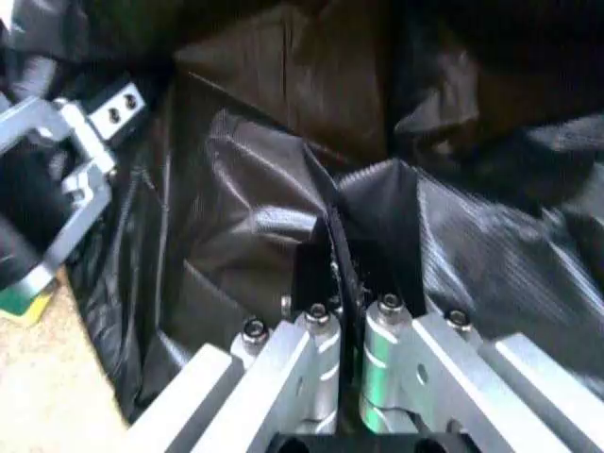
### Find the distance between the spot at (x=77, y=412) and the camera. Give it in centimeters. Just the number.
44.2

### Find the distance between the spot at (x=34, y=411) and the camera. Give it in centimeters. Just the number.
44.2

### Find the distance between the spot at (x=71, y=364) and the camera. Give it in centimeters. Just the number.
47.6

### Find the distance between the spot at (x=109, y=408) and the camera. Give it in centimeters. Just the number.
44.6

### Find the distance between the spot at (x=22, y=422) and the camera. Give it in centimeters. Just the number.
43.5

